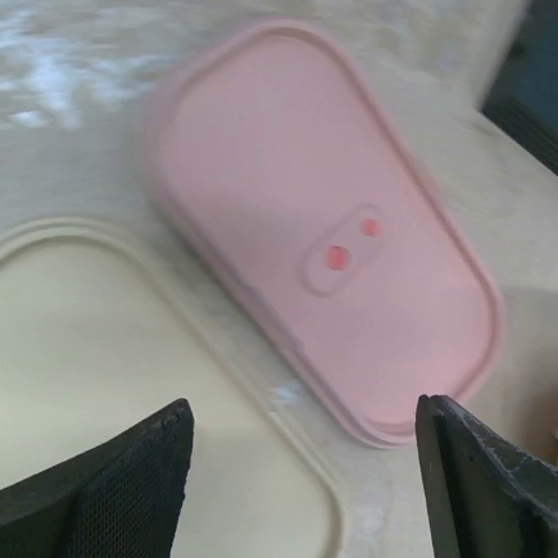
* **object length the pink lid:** 18.5 cm
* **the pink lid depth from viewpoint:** 22.3 cm
